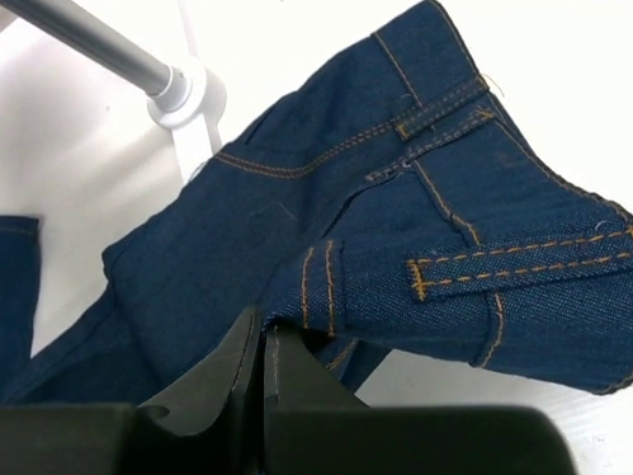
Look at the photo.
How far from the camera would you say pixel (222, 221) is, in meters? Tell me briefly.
That's 0.327 m.
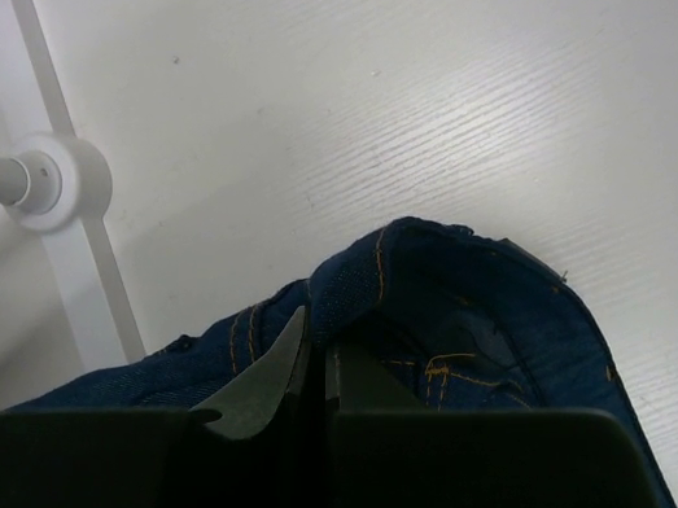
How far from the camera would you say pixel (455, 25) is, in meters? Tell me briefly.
That's 0.270 m.
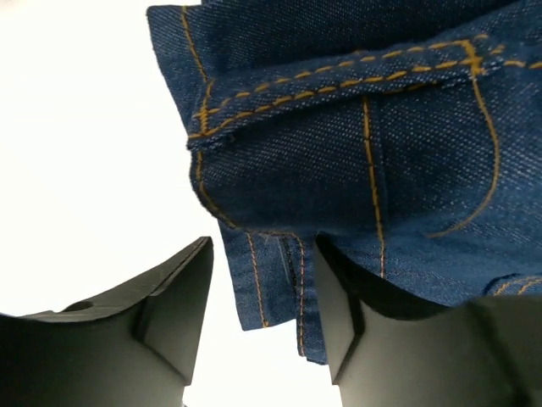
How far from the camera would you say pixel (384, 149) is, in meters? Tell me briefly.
That's 0.095 m.
